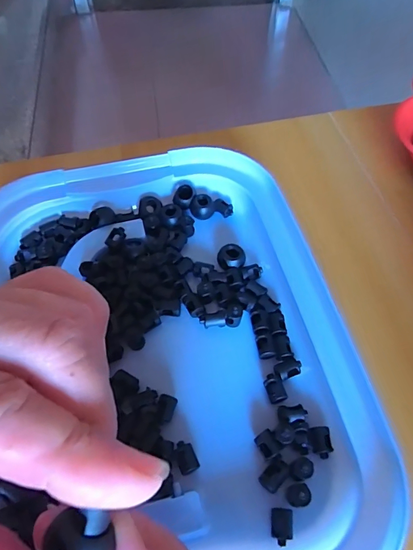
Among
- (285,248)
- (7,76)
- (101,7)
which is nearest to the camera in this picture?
(285,248)

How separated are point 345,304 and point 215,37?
1537 mm

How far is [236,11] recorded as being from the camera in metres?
1.483

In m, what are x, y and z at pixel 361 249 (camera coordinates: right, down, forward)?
(0.112, -0.018, 0.295)

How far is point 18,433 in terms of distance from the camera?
0.088 meters

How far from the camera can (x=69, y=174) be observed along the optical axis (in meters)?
0.279

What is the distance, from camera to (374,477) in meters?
0.181

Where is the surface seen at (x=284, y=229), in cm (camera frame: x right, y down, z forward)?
(5.0, -2.9, 26.3)

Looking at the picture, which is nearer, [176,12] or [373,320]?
[373,320]

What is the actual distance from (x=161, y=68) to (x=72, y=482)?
1725 millimetres

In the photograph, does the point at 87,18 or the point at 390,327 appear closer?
the point at 390,327

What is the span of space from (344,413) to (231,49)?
162.7cm

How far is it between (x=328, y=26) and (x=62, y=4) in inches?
36.92

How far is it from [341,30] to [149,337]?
1609mm

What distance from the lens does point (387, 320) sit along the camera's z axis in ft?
0.871

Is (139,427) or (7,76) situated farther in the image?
(7,76)

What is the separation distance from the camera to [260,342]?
0.771 ft

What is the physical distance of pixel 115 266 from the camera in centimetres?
25.6

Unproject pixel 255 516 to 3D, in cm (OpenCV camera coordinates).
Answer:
(2.3, 11.4, 19.2)

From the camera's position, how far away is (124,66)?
5.163 feet

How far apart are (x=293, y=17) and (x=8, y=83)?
3.548ft

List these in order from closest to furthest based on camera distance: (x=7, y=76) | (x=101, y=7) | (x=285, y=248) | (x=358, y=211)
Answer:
(x=285, y=248) → (x=358, y=211) → (x=7, y=76) → (x=101, y=7)

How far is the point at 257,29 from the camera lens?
4.961 feet
